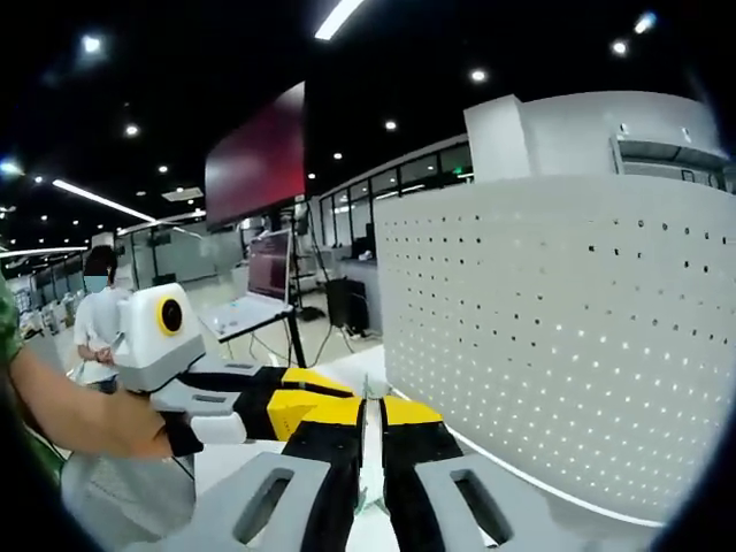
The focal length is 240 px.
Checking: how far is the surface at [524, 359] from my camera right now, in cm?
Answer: 21.7 centimetres.
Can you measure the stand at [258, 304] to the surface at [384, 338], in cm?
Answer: 54.8 centimetres.
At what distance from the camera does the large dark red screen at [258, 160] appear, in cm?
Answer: 58.8 centimetres.
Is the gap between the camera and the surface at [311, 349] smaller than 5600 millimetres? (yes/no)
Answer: Yes.
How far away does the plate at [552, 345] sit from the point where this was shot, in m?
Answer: 0.187 metres.
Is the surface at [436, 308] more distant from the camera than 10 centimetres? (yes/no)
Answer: Yes.
